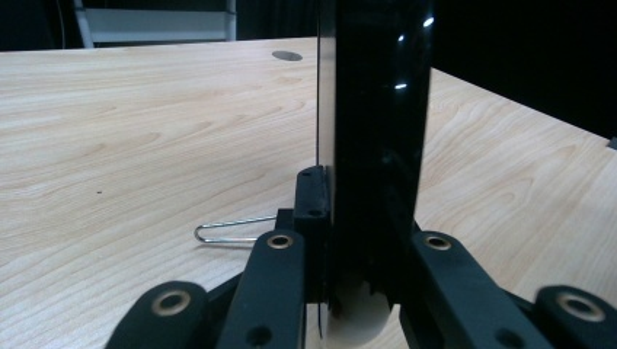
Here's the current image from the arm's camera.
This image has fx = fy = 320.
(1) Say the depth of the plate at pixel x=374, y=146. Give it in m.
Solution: ~0.055 meters
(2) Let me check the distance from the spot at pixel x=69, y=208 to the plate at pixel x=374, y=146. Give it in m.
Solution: ~0.214 meters
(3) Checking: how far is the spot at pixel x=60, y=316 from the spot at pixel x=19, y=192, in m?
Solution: ~0.102 meters
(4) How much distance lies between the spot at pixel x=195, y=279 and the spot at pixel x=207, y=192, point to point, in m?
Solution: ~0.072 meters
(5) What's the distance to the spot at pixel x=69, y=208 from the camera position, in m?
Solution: ~0.195 meters
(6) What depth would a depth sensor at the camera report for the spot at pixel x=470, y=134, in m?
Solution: ~0.376 meters
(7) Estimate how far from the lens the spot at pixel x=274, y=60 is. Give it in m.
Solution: ~0.480 meters
